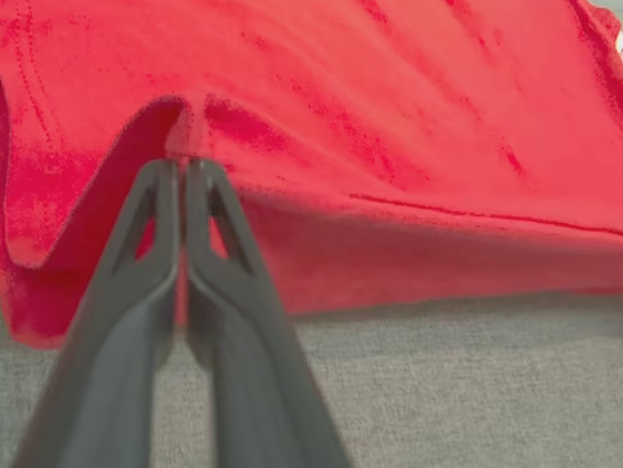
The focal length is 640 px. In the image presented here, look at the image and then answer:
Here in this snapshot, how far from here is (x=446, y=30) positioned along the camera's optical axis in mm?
369

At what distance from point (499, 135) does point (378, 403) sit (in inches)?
6.90

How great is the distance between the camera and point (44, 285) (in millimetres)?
159

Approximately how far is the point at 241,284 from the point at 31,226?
0.347 feet

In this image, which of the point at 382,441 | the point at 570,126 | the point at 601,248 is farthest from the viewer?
the point at 570,126

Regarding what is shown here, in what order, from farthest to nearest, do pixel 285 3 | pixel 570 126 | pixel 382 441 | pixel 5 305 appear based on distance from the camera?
pixel 570 126
pixel 285 3
pixel 382 441
pixel 5 305

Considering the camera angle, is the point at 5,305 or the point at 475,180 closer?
the point at 5,305

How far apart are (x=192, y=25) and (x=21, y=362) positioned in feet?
0.488

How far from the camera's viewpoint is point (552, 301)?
11.86 inches

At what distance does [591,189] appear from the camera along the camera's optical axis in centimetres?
37.0

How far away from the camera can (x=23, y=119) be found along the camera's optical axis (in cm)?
17.3

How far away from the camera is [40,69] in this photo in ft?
0.616

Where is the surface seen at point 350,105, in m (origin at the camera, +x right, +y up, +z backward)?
(0.017, 0.055, -0.274)

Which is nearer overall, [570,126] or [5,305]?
[5,305]

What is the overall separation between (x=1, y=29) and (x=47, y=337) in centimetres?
10.1

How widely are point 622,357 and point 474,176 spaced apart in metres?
0.099

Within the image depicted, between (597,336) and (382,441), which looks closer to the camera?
(382,441)

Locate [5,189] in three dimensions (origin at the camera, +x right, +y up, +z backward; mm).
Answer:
(-84, 11, -163)

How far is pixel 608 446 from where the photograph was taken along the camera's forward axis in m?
0.287

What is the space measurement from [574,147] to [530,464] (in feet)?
0.647

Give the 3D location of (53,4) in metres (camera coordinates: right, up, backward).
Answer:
(-0.088, 0.080, -0.200)

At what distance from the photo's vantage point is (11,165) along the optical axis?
16.5 cm

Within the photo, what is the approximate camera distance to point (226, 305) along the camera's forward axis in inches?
3.07
